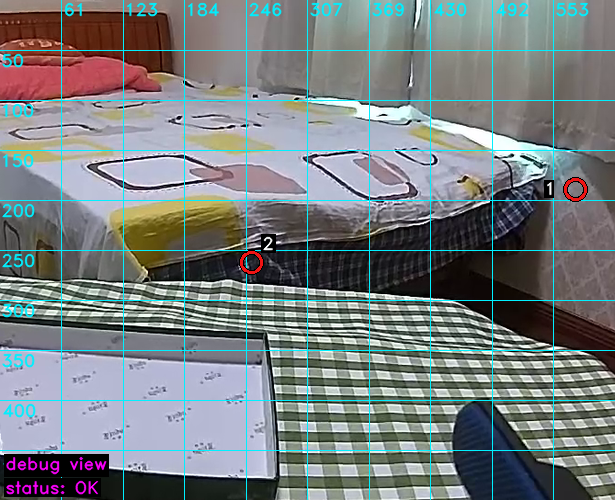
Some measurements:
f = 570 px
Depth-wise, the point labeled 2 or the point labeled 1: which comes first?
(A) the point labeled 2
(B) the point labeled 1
(A) the point labeled 2
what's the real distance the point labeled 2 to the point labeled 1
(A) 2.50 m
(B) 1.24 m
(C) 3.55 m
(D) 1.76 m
(B) 1.24 m
